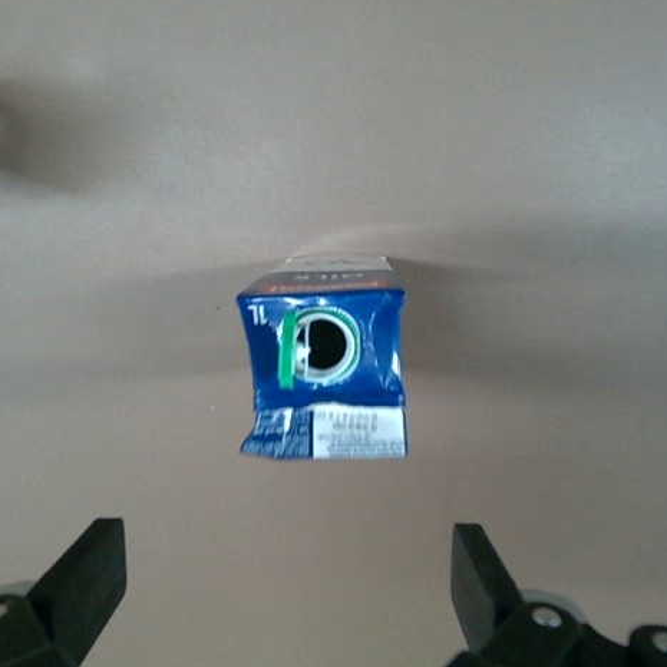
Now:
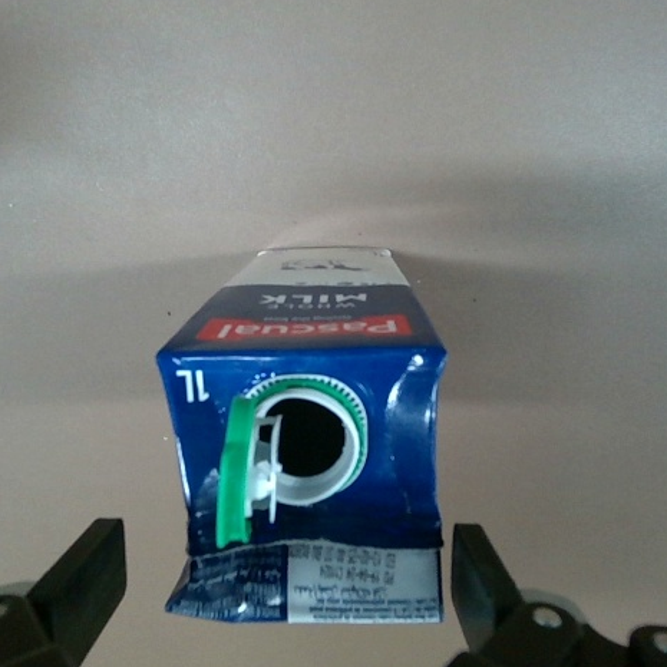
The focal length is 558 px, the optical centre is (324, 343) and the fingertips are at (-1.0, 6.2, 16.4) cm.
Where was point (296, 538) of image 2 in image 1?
[318, 402]
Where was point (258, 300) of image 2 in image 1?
[292, 277]
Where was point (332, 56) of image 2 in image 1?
[340, 116]
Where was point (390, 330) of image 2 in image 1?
[374, 285]
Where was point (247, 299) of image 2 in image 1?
[285, 277]
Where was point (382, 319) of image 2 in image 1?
[370, 281]
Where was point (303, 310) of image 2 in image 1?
[321, 281]
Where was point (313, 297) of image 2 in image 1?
[327, 275]
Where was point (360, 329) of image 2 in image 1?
[356, 285]
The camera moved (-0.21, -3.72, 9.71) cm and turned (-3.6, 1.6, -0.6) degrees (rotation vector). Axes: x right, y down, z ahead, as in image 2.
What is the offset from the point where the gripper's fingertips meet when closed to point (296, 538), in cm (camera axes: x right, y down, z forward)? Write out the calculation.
Match in image 1: (318, 402)
Lens distortion: small
With the camera's turn undone = (318, 402) rotated by (3.6, -1.6, 0.6) degrees = (302, 367)
Parallax in y = 367 − 538 = -171 px
Pixels from centre = 367 − 343 = 24 px
Depth = (focal length × move down − pixels from centre × move ahead) ÷ parallax = (558 × (-3.72) − 24 × 9.71) ÷ (-171) = (-2075.76 − 233.04) ÷ (-171) = -2308.8 ÷ (-171) = 13.5 cm
Right of the camera = (x − centre x) × depth ÷ focal length = (296 − 324) × 13.5 ÷ 558 = -0.7 cm
Down from the camera = (y − centre y) × depth ÷ focal length = (538 − 343) × 13.5 ÷ 558 = 4.7 cm
From the fingertips = (right, down, depth) − fingertips = (-0.7, 4.7, 13.5) − (-1.0, 6.2, 16.4) = (0.3, -1.5, -2.9) cm
Would closing now pinch that exact spot? maybe
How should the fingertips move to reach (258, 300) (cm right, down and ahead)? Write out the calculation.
Match in image 1: (292, 277)
Lens distortion: small
With the camera's turn undone = (292, 277) rotated by (3.6, -1.6, 0.6) degrees = (277, 241)
Parallax in y = 241 − 300 = -59 px
Pixels from centre = 241 − 343 = -102 px
Depth = (focal length × move down − pixels from centre × move ahead) ÷ parallax = (558 × (-3.72) − (-102) × 9.71) ÷ (-59) = (-2075.76 − (-990.42)) ÷ (-59) = -1085.34 ÷ (-59) = 18.4 cm
Right of the camera = (x − centre x) × depth ÷ focal length = (258 − 324) × 18.4 ÷ 558 = -2.2 cm
Down from the camera = (y − centre y) × depth ÷ focal length = (300 − 343) × 18.4 ÷ 558 = -1.4 cm
From the fingertips = (right, down, depth) − fingertips = (-2.2, -1.4, 18.4) − (-1.0, 6.2, 16.4) = (-1.2, -7.6, 2.0) cm
Would closing now pinch that exact spot? no
